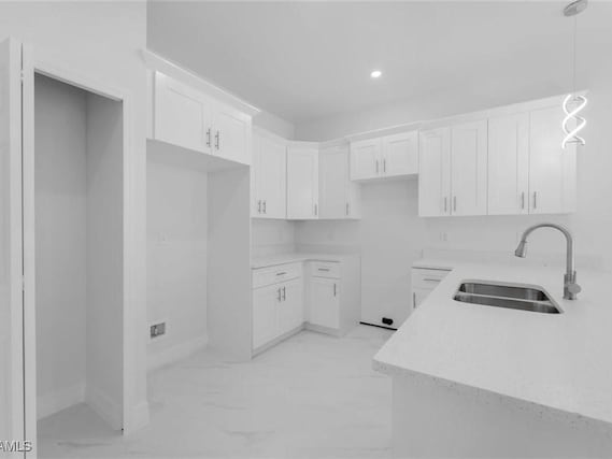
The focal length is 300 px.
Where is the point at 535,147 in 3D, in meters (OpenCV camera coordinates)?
(2.04, -0.73, 2.69)

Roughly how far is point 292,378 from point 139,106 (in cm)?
229

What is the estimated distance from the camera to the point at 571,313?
119cm

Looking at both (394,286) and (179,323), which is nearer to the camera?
(179,323)

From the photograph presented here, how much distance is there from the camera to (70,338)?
2.05m

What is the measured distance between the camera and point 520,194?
2.76 metres

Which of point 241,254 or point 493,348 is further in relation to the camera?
point 241,254

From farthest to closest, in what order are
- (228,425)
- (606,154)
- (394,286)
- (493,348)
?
(394,286), (606,154), (228,425), (493,348)

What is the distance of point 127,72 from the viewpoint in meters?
1.76

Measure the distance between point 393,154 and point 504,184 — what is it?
1.11 metres

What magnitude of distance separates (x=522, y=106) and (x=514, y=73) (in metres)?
0.52

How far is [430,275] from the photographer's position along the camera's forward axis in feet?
9.49

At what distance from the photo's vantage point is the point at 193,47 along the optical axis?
8.27 ft

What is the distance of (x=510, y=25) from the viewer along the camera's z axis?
2307mm

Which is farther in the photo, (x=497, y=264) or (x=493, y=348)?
(x=497, y=264)

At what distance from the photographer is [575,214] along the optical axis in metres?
2.76

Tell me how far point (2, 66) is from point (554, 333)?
2224mm

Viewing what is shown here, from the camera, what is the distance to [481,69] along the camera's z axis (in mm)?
2935

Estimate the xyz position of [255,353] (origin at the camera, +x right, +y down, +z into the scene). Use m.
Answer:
(-0.49, 1.19, 2.86)

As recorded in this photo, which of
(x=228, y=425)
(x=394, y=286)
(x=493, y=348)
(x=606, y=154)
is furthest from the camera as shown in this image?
(x=394, y=286)

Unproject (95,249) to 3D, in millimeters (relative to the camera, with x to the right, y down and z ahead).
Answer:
(-1428, 138, 1987)

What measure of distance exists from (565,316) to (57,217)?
2826 mm

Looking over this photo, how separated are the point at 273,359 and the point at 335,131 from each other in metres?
2.94
